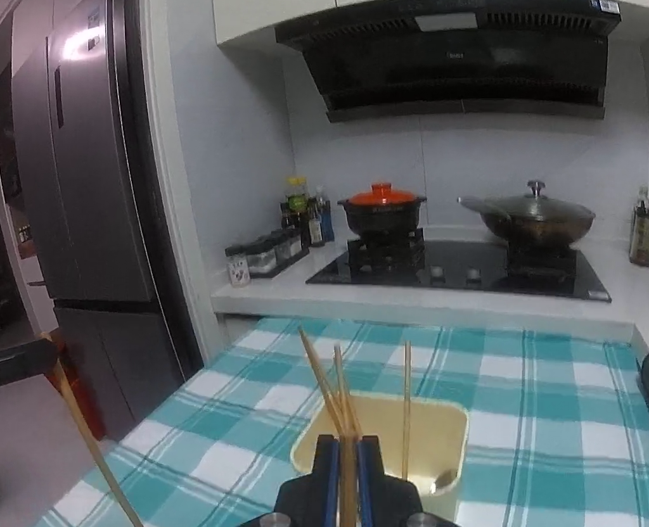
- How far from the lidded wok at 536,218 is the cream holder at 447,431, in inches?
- Roughly 24.3 in in a straight line.
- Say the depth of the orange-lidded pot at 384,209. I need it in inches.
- 39.8 in or so.
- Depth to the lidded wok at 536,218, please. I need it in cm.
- 79.2 cm, roughly.
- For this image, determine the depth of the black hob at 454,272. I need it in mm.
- Roughly 936 mm.
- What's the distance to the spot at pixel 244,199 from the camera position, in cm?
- Around 116.8 cm.
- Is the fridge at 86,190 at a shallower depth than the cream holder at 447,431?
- Nope.
